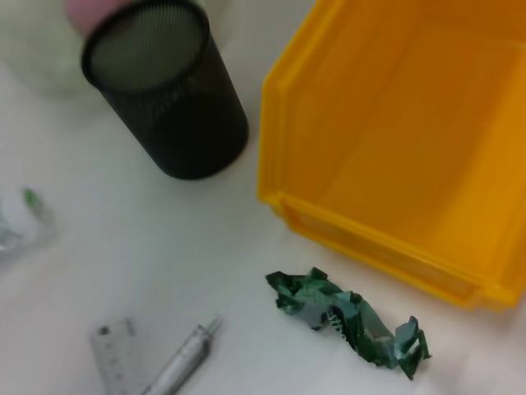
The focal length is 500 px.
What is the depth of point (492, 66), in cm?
36.9
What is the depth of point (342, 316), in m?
0.28
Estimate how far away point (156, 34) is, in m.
0.33
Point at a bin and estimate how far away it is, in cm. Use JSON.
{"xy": [387, 147], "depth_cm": 35.3}
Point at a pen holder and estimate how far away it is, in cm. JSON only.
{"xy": [164, 107], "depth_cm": 30.4}
